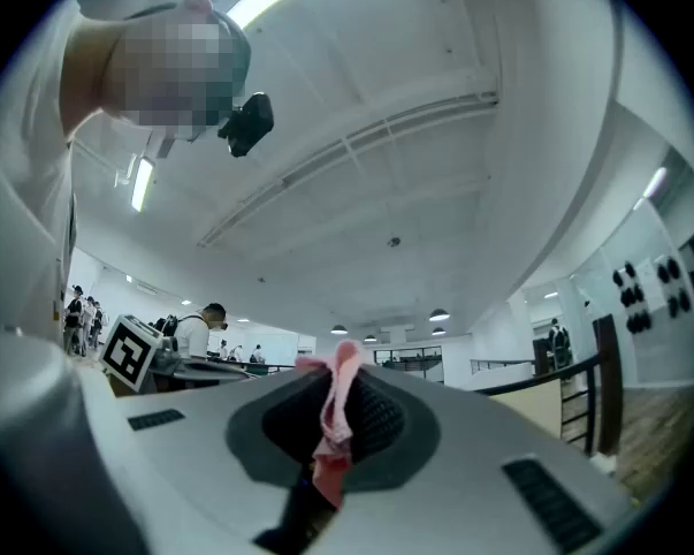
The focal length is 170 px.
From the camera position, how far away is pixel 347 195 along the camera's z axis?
103.74 inches

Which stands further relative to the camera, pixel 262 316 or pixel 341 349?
pixel 262 316

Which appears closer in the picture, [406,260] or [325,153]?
[325,153]

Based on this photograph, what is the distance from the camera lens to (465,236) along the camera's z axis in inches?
131.64

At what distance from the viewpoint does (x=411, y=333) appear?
6.686 metres

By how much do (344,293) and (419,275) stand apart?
2.267m

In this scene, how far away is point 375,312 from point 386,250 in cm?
328.0

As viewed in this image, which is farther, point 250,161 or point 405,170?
point 405,170

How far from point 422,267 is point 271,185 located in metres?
3.855

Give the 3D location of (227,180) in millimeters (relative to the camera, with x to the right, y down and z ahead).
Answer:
(-1719, -1403, 1996)

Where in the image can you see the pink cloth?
[335, 415]

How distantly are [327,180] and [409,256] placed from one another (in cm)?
254.7

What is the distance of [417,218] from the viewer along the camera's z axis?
3.024m

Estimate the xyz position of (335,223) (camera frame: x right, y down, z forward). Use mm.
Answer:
(-213, -1005, 3169)

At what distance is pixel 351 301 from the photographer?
5.782 meters

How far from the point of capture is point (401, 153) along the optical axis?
200.1 cm

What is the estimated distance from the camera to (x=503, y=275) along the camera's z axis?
2506 mm

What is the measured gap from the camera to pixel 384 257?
400.5 cm
